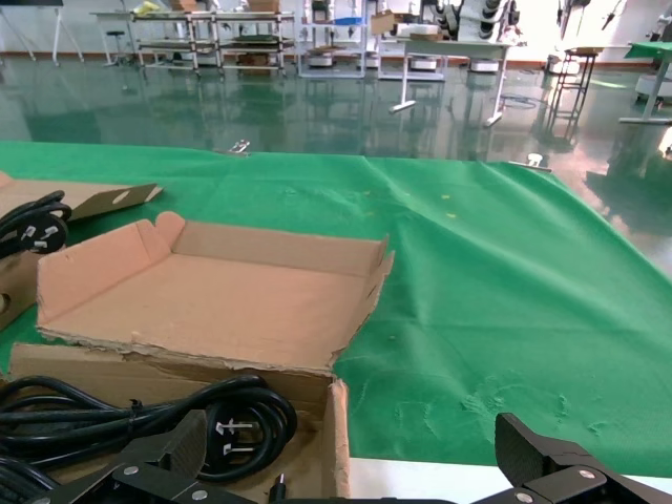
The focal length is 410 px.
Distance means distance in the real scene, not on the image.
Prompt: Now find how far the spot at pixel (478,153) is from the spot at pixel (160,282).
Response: I get 107.9 inches.

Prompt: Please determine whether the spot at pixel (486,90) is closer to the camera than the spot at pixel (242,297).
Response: No.

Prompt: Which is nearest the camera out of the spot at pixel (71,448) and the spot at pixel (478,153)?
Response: The spot at pixel (71,448), by the look of it.

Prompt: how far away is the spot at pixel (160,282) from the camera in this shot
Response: About 15.2 inches.

